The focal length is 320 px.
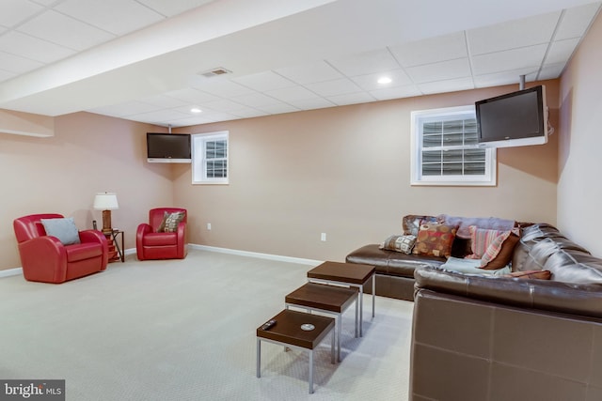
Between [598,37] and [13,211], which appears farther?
[13,211]

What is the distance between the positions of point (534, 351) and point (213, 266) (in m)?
4.62

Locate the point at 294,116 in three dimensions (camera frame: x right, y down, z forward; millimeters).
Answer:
(-105, -1436, 5523)

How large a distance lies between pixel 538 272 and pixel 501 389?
720 millimetres

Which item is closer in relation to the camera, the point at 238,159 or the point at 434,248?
the point at 434,248

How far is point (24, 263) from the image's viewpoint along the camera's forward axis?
4414 millimetres

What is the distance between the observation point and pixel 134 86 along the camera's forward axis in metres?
3.43

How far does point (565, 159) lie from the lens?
11.1ft

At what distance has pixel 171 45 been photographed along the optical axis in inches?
102

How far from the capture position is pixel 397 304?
3.59 meters

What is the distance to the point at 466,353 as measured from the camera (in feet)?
5.03

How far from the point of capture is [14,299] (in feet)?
12.2

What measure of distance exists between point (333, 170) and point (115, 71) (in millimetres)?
3235

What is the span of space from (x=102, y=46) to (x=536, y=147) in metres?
4.84

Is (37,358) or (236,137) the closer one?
(37,358)

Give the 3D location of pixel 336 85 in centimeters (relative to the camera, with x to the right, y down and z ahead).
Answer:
(44, -144, 405)

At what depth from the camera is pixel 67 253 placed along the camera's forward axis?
430cm

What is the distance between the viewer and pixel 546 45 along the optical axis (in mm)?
2861

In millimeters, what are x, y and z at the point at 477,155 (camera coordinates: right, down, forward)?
(2375, -608, 4336)

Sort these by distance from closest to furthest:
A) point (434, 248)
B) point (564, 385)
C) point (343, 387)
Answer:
point (564, 385), point (343, 387), point (434, 248)

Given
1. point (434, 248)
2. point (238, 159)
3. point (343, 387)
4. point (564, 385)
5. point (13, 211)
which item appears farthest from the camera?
point (238, 159)

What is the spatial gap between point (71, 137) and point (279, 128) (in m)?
3.46

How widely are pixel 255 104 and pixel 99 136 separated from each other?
2.99 meters
